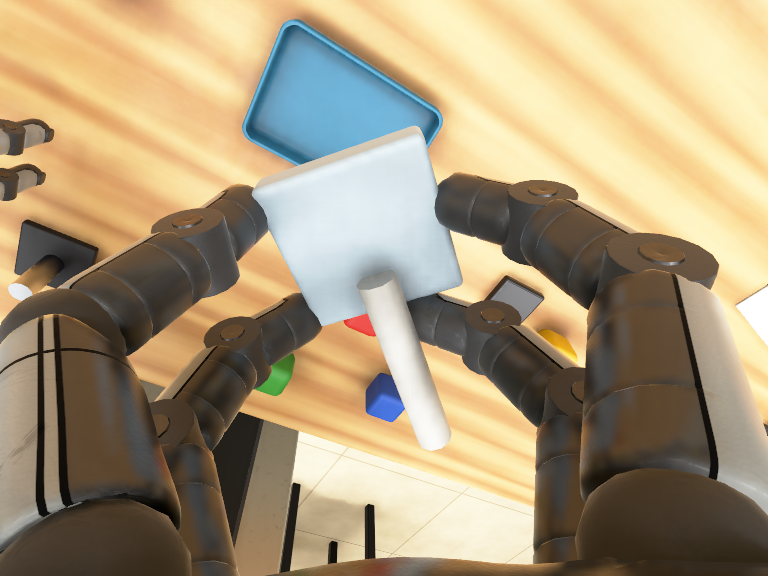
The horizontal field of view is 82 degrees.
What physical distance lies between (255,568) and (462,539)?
1927mm

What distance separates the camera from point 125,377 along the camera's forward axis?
65mm

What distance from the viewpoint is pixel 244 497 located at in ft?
2.075

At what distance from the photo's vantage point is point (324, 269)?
0.423ft

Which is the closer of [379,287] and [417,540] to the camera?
[379,287]

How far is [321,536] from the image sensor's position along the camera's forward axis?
2.122 metres

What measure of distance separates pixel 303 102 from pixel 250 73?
43mm

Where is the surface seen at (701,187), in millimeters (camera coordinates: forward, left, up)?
(393, -283, 89)

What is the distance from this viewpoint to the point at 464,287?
44.3 cm

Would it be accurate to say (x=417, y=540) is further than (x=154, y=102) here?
Yes

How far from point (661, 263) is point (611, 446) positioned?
0.040 metres

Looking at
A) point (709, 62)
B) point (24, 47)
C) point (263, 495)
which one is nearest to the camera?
point (24, 47)

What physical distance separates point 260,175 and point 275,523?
19.86 inches

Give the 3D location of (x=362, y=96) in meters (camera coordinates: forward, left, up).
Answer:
(0.337, 0.016, 0.146)

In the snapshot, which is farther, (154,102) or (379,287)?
(154,102)

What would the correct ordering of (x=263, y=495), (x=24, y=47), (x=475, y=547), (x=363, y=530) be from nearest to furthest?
(x=24, y=47) → (x=263, y=495) → (x=363, y=530) → (x=475, y=547)

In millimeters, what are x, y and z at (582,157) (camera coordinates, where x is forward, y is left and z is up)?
(373, -168, 110)

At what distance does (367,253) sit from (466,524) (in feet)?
7.632

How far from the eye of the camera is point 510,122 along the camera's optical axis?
35.5 centimetres

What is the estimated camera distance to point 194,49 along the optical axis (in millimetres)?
317

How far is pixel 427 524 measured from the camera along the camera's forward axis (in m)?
2.099

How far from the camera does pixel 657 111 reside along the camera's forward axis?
1.163ft

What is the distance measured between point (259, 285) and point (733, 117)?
1.427 ft
